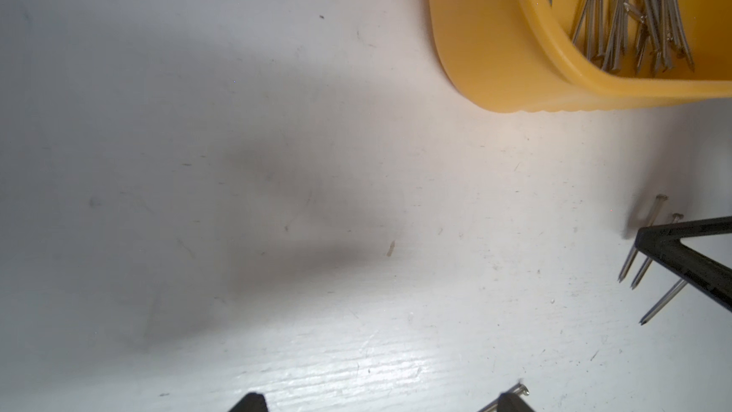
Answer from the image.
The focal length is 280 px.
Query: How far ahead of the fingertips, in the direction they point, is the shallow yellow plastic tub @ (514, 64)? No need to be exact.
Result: Approximately 6 centimetres.
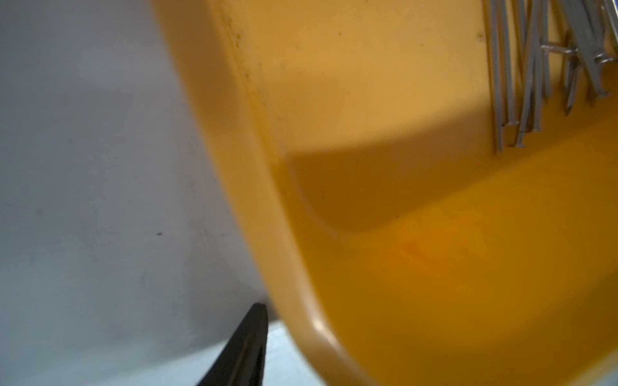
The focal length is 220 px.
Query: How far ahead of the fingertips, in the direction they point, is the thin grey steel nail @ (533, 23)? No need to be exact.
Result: Approximately 7 centimetres.
